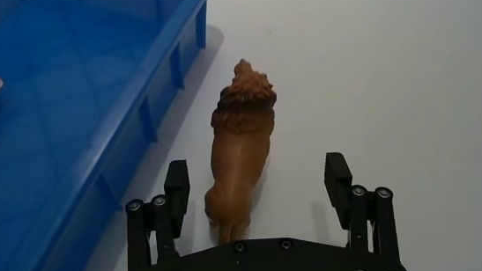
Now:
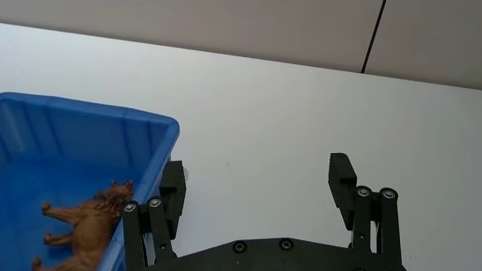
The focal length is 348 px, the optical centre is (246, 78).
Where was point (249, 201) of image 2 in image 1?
[293, 72]
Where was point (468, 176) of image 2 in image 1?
out of view
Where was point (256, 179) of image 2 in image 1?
[302, 52]
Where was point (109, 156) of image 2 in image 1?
[134, 5]
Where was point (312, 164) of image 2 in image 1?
[368, 46]
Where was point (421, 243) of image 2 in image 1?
out of view
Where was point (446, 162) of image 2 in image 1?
out of view
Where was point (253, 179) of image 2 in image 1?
[298, 51]
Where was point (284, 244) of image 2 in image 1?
on the gripper
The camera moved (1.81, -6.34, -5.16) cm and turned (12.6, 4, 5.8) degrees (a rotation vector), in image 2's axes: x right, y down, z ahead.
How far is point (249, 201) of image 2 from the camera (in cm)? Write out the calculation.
Same point in image 1: (293, 72)
Lens distortion: small
Without the rotation = (293, 72) rotated by (-12.6, -4, -5.8) degrees = (272, 146)
Shift in y = 146 - 201 = -55 px
Pixels from centre = 146 - 78 = 68 px
Depth = (focal length × move down - pixels from centre × move ahead) / shift = (348 × (-6.34) - 68 × (-5.16)) / (-55) = (-2206.32 - (-350.88)) / (-55) = -1855.44 / (-55) = 33.7 cm
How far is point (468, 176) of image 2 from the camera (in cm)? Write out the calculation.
Same point in image 1: out of view, so can't triangulate
Depth ≈ 38.2 cm
